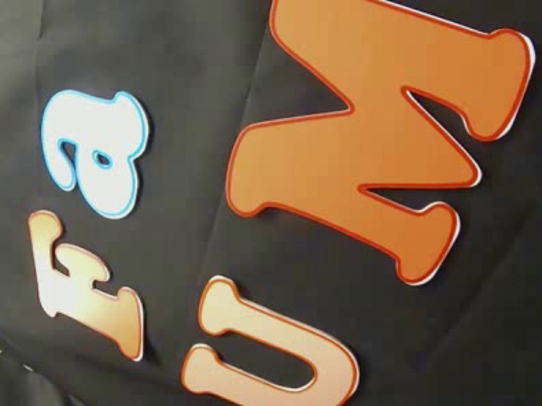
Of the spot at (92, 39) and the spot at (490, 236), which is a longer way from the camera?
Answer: the spot at (92, 39)
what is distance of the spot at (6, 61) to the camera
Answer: 696 millimetres
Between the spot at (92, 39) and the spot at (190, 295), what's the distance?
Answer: 513 millimetres
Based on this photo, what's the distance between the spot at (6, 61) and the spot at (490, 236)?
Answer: 866 millimetres
